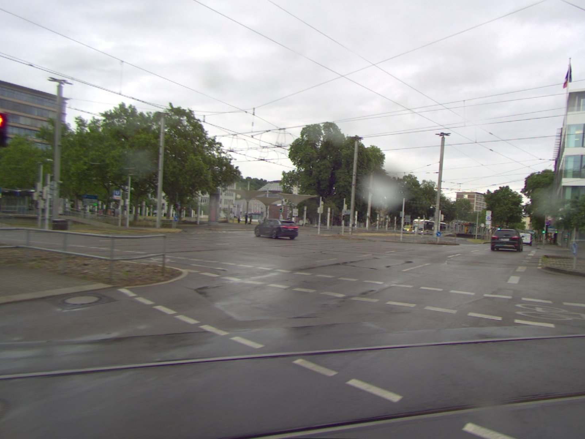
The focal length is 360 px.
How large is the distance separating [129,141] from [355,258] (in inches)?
1577

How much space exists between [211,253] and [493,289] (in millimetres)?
10212

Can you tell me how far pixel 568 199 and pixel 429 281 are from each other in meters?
31.3

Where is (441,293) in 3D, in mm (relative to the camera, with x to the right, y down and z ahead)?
(3196, 1531, 7483)

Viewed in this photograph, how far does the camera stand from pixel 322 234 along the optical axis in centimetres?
3582

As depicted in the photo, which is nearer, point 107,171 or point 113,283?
point 113,283

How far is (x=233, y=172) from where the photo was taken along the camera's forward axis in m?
49.8

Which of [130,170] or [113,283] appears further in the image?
[130,170]

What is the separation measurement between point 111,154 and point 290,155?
139ft

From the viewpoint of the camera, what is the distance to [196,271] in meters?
9.36

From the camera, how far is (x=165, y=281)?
8.02 metres

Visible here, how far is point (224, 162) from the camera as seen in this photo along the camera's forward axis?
162ft

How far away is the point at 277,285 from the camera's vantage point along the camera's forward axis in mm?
7882

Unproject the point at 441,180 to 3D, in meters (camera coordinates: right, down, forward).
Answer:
(16.30, -4.15, 38.42)

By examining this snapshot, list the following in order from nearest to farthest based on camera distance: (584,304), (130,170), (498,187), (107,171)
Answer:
1. (584,304)
2. (130,170)
3. (107,171)
4. (498,187)

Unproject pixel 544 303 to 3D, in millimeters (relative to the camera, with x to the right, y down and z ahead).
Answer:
(4766, 1528, 6483)

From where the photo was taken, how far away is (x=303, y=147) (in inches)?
3074

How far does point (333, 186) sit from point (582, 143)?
4802 centimetres

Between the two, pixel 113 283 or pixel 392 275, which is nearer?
pixel 113 283

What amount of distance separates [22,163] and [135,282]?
72.8 metres

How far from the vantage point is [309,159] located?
77.3m

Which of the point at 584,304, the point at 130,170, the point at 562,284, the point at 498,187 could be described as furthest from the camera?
the point at 498,187

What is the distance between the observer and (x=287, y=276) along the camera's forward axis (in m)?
9.15
